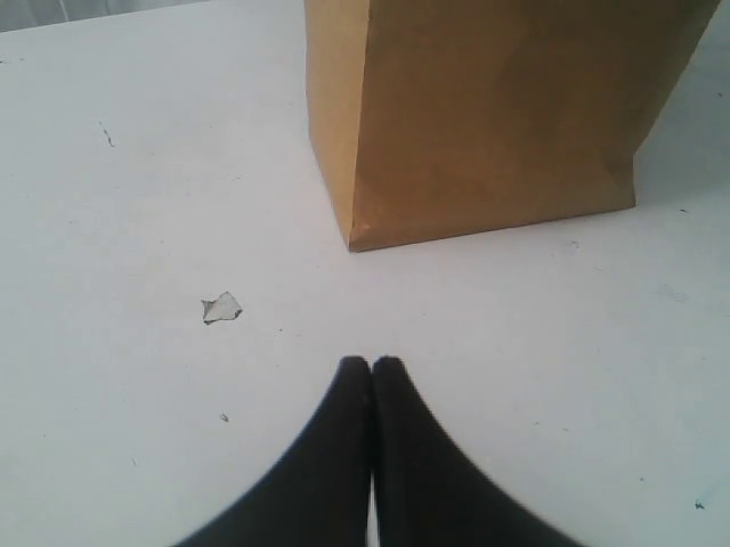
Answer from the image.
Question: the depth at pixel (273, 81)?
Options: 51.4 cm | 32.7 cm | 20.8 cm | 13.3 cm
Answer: 51.4 cm

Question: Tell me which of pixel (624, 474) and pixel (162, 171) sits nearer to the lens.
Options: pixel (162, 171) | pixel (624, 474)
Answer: pixel (624, 474)

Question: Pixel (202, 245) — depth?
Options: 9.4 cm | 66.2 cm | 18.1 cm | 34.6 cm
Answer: 34.6 cm

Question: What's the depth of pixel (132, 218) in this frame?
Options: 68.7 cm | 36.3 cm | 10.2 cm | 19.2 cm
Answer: 36.3 cm

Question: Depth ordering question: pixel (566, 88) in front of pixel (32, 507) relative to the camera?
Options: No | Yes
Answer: No

